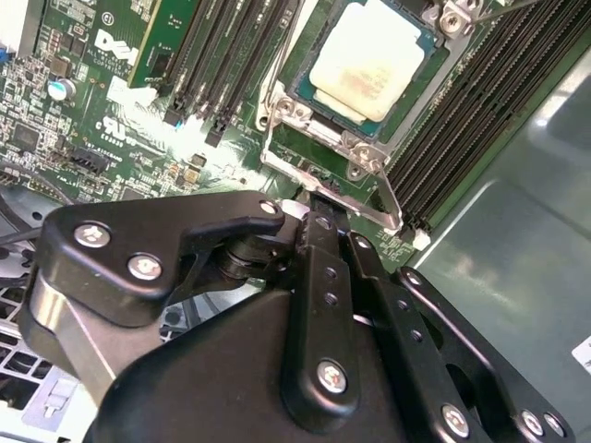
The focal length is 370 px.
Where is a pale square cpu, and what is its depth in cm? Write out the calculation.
Position in the image: (368, 65)
Edge pixels: (326, 38), (405, 87)
Size in pixels = √((405 − 326)² + (87 − 38)²) = 93 px
Physical size ≈ 4.3 cm
Distance = focal length × physical size ÷ size in pixels = 370 × 4.3 ÷ 93 = 17.1 cm
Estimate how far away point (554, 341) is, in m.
0.133
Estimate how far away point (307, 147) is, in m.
0.193
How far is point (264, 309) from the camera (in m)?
0.080
